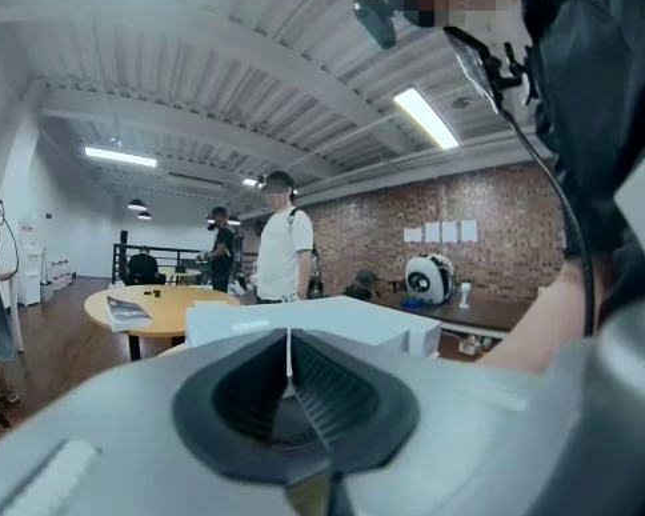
Find which of the spot at pixel column 144, row 138 and the spot at pixel column 277, row 176 lies farther from the camera.
the spot at pixel column 144, row 138

In this picture, how far from the camera is the spot at pixel column 403, row 246?
3.33 metres

I want to know how far the spot at pixel column 389, row 275 is from the camera.
3.49 metres

If I'm looking through this camera, how far away is the spot at pixel column 172, row 300?
1.12 metres

